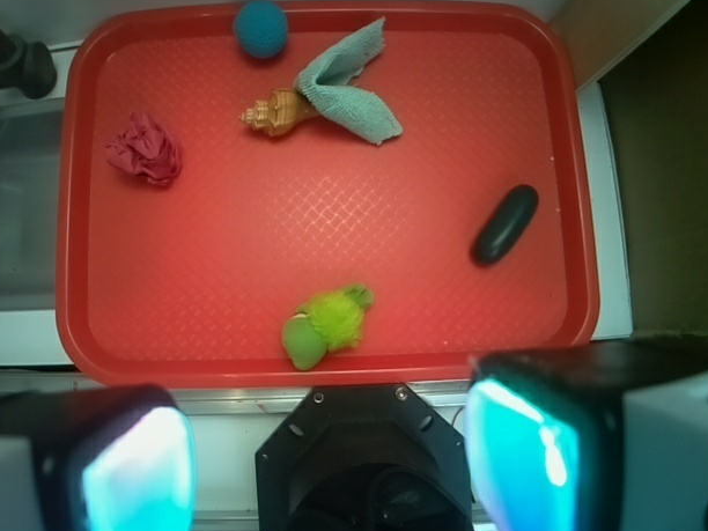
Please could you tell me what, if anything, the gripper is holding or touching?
Nothing at all.
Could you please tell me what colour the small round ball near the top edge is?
The ball is blue.
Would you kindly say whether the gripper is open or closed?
The gripper is open, with its two fingers spread well apart.
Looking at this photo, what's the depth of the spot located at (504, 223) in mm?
284
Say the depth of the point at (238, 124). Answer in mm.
293
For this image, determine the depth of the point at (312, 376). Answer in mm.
264
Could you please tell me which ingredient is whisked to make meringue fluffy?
Egg whites.
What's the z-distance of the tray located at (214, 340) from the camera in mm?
275
